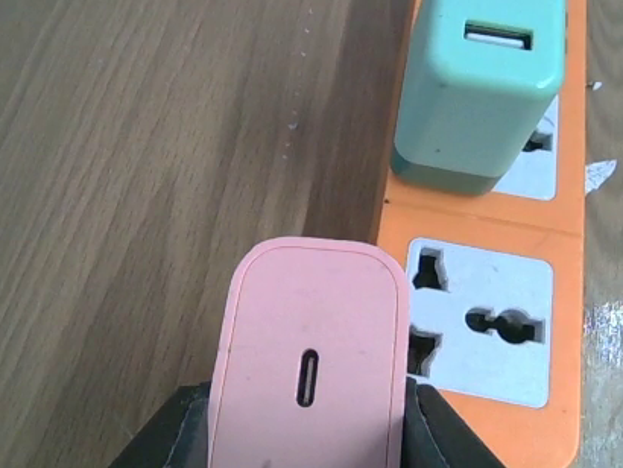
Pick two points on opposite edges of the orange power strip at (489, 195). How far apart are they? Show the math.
True size ≈ 5.0 cm
Edges: (384, 194), (584, 197)
Apparent size = √((584 − 384)² + (197 − 194)²) = 200 px
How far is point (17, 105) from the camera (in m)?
0.190
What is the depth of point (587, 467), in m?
0.150
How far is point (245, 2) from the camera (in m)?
0.209
